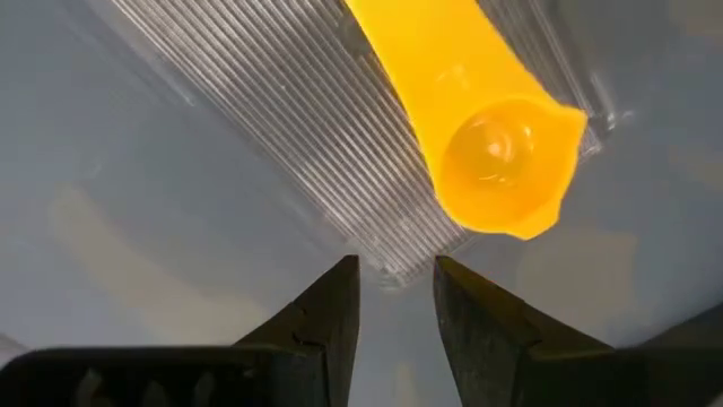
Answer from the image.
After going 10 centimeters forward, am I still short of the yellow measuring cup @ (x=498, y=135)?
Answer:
No.
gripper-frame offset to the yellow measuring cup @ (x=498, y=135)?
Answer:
Move 4.1 centimeters right, 3.3 centimeters up and 4.4 centimeters forward.
